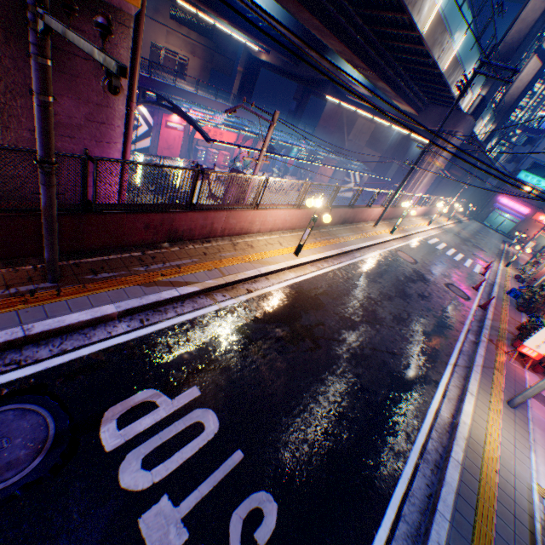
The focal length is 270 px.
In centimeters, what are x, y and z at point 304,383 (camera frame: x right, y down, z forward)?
(70, 245, 601)

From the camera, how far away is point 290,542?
148 inches

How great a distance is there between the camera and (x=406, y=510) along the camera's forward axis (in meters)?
4.69

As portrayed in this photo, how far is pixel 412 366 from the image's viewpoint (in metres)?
8.00

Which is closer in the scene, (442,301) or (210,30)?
(442,301)

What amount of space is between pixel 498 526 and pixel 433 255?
16776 mm

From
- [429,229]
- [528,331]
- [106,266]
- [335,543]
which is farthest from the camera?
[429,229]

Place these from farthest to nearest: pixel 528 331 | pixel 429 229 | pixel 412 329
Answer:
pixel 429 229 > pixel 528 331 > pixel 412 329

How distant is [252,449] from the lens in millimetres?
4531

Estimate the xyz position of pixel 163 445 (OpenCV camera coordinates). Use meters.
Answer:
(-1.64, 2.60, 4.09)

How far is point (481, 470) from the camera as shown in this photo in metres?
5.71

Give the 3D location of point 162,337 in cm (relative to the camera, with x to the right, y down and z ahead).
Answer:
(-225, 133, 555)

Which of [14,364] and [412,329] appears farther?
[412,329]

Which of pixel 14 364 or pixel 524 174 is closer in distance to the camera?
pixel 14 364

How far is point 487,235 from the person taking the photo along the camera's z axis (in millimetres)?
39906

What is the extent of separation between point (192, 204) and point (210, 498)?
6.49m

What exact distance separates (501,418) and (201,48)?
5840cm

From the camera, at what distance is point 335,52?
17328 mm

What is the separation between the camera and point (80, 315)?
197 inches

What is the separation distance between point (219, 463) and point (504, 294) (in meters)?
20.4

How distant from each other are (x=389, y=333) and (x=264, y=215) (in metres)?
5.93

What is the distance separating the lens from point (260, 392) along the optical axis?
17.8 ft

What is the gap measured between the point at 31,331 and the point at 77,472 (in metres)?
2.35
